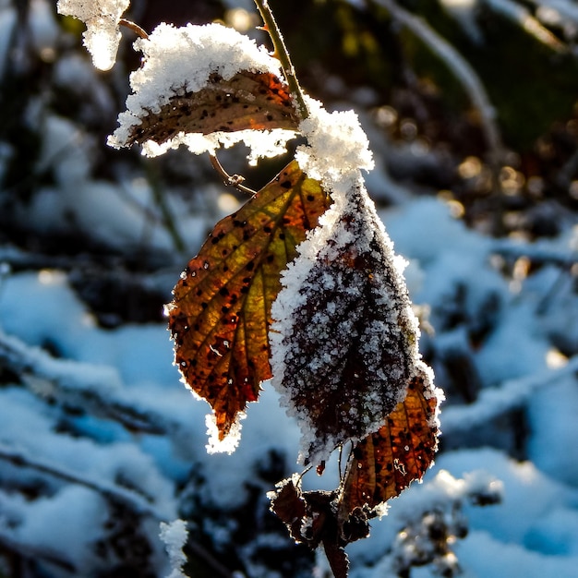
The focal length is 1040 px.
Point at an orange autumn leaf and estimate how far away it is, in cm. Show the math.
Pixel: (240, 292)
Opposite edges: (221, 439), (293, 162)
Size in the image = sqrt((293 - 221)**2 + (439 - 162)**2) = 286 px
Physical size ~ 7.0 cm
Depth = focal length * physical size / size in the image = 1040 * 7.0 / 286 = 25.5 cm
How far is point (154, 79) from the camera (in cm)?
23.8
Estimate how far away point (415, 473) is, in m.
0.255
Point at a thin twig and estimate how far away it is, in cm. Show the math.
Pixel: (230, 177)
Opposite edges: (209, 157), (252, 195)
Size in the image = sqrt((252 - 209)**2 + (195 - 157)**2) = 57 px
Physical size ~ 1.4 cm
Depth = focal length * physical size / size in the image = 1040 * 1.4 / 57 = 25.5 cm
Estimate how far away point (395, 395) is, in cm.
23.8
